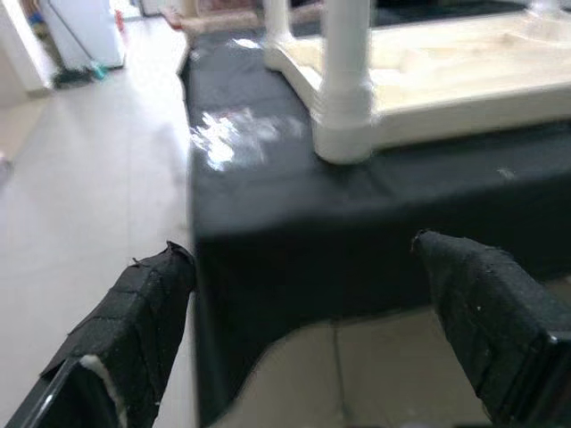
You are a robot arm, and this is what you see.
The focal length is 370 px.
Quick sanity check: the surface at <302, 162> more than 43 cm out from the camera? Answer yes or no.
No.
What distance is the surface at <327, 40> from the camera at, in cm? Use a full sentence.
The camera sees the surface at <327, 40> at a depth of 27.1 cm.
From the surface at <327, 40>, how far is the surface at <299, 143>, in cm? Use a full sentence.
Between the surface at <327, 40> and the surface at <299, 143>, the distance is 10.3 cm.
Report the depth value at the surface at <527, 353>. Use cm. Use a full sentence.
The surface at <527, 353> sits 6.1 cm from the camera.
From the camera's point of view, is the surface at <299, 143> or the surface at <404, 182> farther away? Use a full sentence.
In this photo, of the surface at <404, 182> and the surface at <299, 143>, the more distant one is the surface at <299, 143>.
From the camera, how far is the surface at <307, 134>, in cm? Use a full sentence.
In camera coordinates, the surface at <307, 134> has a depth of 36.4 cm.
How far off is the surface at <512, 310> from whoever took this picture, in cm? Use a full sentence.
Along the camera's viewing axis, the surface at <512, 310> is 6.5 cm out.
